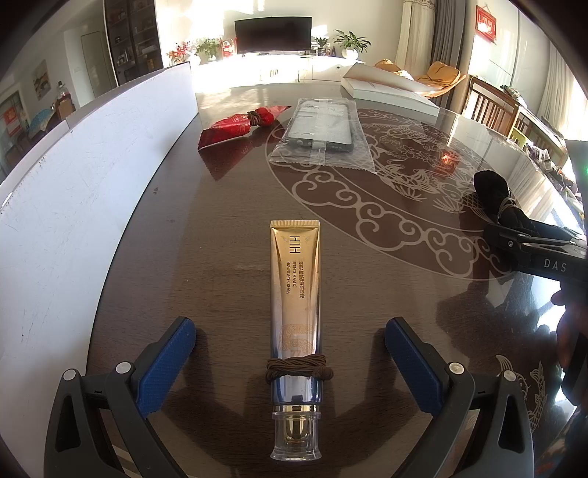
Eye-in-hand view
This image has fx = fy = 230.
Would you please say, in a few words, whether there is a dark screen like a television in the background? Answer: Yes, there is.
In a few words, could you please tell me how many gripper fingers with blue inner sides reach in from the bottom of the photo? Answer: Two fingers
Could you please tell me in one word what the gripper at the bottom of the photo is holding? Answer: Nothing
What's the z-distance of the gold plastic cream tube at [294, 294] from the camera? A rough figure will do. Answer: 0.11 meters
